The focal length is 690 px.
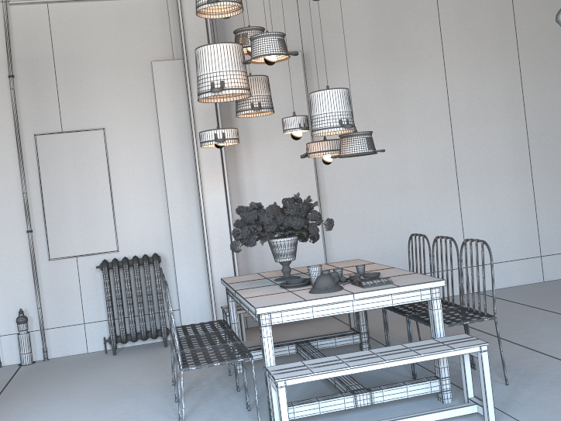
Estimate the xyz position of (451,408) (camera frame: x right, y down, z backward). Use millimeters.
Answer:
(999, 1154, -4033)

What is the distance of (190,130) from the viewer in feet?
24.2

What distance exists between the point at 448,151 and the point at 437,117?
427mm

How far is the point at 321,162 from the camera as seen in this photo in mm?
7858

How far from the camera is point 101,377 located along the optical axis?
618 centimetres

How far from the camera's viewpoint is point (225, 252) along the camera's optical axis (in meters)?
7.01

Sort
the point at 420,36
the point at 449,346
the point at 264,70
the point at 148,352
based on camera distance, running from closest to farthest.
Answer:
the point at 449,346 < the point at 148,352 < the point at 264,70 < the point at 420,36

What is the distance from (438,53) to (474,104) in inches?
29.7

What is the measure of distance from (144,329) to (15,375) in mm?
1278

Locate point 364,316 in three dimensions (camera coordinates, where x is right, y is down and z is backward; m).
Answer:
(0.73, 0.93, -6.01)

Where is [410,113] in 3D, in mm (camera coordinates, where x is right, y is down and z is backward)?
(1533, -1145, -8073)

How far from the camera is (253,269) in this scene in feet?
24.7

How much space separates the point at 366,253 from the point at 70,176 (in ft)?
11.2

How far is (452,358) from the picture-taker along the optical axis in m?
5.46

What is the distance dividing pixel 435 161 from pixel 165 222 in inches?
128

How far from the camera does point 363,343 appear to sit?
601 centimetres

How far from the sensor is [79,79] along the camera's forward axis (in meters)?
7.32

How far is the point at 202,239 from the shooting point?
7.42m

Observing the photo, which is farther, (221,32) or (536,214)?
(536,214)

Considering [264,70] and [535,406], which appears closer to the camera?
[535,406]

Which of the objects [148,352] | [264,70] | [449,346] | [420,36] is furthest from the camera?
[420,36]

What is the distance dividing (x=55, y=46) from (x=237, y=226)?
3.41 meters

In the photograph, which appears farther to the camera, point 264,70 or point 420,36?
point 420,36
